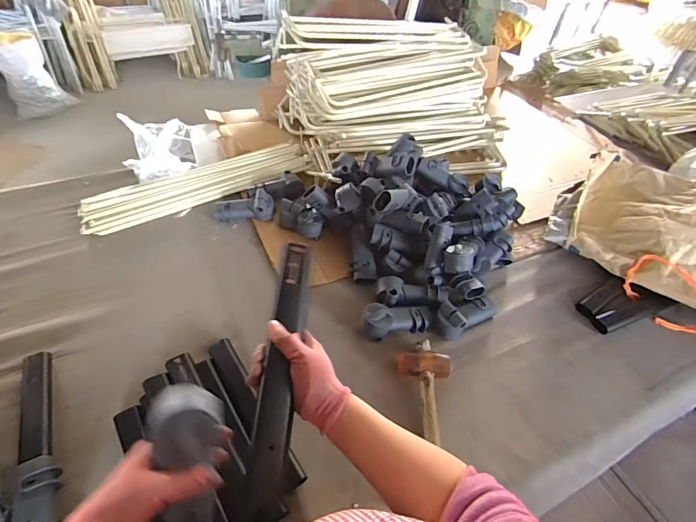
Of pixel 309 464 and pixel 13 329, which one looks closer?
pixel 309 464

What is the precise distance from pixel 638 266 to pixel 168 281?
121.2cm

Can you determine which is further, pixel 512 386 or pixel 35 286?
pixel 35 286

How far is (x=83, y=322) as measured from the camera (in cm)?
89.8

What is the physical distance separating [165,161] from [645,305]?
1.358 meters

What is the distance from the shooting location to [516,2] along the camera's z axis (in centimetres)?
208.2

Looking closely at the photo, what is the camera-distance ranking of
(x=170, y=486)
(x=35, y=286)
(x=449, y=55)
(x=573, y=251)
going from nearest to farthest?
(x=170, y=486), (x=35, y=286), (x=573, y=251), (x=449, y=55)

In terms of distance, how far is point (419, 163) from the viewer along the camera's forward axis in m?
1.202

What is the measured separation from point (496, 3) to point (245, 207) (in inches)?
68.77

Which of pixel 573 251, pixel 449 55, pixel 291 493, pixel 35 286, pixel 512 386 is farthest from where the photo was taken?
pixel 449 55

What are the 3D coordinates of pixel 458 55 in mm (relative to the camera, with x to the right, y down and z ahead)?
(404, -752, 1486)

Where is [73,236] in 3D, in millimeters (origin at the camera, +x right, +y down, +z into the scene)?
(-740, -66, 1071)

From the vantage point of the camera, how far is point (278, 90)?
1.554 meters

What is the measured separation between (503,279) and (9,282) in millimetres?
1237

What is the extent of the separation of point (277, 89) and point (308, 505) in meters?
1.404

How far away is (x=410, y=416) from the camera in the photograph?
0.780 m

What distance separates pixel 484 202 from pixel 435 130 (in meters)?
0.495

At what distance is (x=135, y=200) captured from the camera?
44.99 inches

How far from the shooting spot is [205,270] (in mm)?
1008

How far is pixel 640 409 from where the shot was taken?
2.923 ft

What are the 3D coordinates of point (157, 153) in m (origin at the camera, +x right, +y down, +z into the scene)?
(-0.556, -0.312, 1.161)

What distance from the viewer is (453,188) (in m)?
1.199
